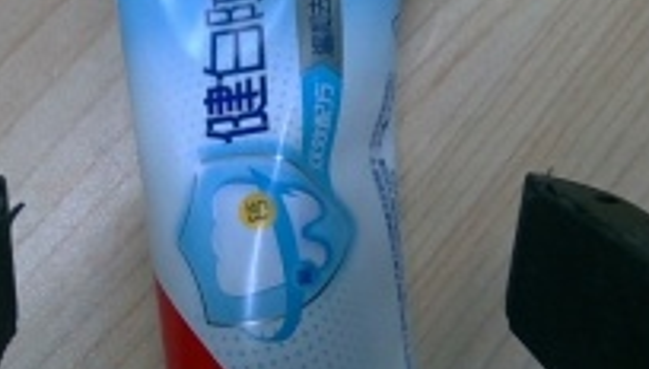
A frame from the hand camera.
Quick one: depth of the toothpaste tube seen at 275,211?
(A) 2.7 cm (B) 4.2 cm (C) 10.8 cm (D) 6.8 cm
(C)
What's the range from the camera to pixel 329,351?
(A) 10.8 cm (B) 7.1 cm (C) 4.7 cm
(A)
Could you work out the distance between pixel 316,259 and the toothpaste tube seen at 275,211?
1.0 cm
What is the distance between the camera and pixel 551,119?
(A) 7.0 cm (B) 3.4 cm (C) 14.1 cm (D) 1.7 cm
(C)
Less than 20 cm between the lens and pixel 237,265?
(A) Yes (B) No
(A)
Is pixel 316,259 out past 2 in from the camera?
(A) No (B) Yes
(B)
